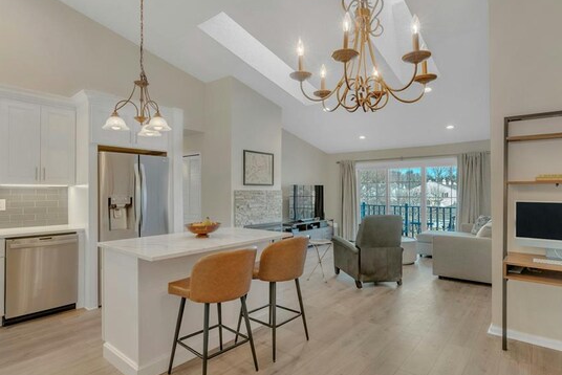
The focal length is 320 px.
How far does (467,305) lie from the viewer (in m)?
3.43

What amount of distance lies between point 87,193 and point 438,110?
529cm

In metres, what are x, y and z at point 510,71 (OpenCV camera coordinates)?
(1.97, -0.99, 2.71)

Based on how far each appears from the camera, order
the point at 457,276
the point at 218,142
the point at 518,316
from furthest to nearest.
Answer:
the point at 218,142 → the point at 457,276 → the point at 518,316

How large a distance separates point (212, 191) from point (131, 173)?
1.67 metres

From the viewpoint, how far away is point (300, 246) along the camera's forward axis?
8.20ft

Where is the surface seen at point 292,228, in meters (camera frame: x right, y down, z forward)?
(0.23, 0.86, 6.49)

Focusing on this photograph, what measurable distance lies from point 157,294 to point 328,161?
22.1ft

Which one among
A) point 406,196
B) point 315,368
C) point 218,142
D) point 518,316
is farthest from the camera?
point 406,196

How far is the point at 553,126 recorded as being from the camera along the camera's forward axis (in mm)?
2547

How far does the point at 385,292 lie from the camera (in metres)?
3.90

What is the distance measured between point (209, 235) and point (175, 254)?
2.58 feet

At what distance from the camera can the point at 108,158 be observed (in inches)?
142

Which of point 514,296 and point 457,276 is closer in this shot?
point 514,296

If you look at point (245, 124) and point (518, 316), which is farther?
point (245, 124)

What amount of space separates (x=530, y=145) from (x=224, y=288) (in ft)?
8.95

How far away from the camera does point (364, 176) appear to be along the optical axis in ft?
26.6

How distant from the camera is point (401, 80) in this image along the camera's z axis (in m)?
4.46

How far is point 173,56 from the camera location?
15.2 feet

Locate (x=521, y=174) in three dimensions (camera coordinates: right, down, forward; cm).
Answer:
(205, -11, 266)

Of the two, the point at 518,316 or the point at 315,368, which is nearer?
the point at 315,368

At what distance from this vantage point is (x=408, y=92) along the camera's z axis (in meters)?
4.82

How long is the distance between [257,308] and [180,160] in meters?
2.38
